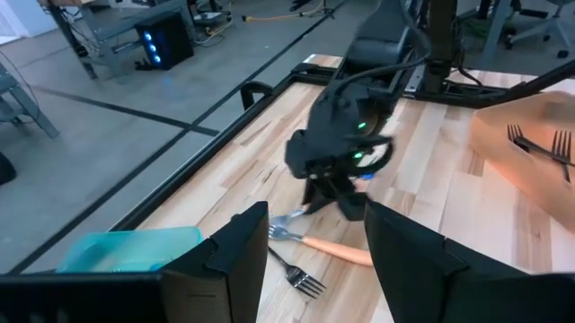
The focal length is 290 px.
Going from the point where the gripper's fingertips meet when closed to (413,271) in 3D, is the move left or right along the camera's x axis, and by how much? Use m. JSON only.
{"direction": "right", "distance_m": 0.021}

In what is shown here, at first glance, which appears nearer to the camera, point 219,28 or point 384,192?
point 384,192

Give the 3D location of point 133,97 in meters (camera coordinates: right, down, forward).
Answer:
(-1.584, -0.676, 2.916)

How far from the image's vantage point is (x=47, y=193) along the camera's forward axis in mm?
2029

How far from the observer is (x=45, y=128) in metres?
2.60

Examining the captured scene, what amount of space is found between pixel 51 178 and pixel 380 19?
2636 mm

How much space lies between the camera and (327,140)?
0.32 metres

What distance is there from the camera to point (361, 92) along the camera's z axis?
30.0 cm

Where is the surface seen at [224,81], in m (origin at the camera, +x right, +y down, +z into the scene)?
(-0.652, -0.819, 2.861)

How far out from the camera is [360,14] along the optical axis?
373.4 cm

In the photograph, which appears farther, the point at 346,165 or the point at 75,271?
the point at 75,271

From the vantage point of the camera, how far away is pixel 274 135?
0.66 meters

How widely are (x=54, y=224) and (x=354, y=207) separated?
2138mm

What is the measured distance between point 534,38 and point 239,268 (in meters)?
3.25

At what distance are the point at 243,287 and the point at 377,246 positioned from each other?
45 millimetres

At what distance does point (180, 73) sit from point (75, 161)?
142.0 cm

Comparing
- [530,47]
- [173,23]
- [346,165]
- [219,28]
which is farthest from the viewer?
[219,28]

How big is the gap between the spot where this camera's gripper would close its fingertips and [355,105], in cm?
20.6

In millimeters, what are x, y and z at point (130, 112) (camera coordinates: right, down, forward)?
(-1498, -485, 2711)

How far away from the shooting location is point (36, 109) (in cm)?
256.3

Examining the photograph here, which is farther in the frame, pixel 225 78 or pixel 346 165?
pixel 225 78

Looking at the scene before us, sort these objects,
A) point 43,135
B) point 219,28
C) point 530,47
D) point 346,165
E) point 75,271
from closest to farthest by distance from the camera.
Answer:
point 346,165 → point 75,271 → point 530,47 → point 43,135 → point 219,28

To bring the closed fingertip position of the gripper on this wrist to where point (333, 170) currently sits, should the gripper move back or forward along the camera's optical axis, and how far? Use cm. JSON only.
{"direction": "forward", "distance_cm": 25.1}

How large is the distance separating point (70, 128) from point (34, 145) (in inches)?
11.91

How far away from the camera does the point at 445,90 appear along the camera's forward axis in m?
0.67

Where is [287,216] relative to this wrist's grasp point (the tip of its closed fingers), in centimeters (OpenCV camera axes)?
(-1.6, 6.8, 37.2)

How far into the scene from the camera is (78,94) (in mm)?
3165
